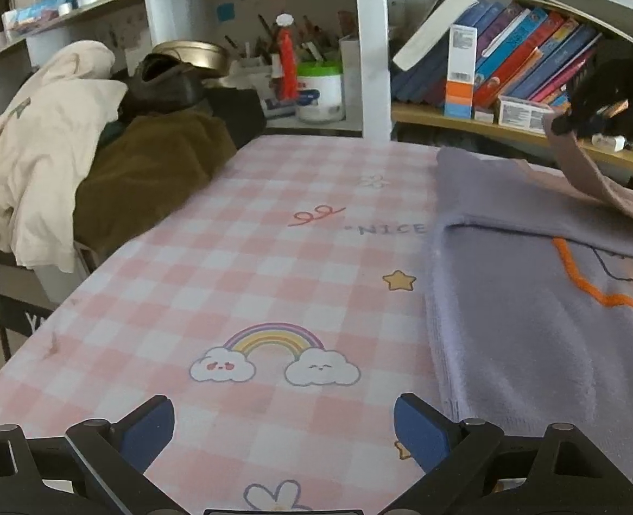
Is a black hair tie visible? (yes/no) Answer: No.
Where in the image do you see the pink checked table, and how far from the camera (in meters)? Answer: [263, 265], 0.327 m
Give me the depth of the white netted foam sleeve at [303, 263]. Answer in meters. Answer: Not in this picture.
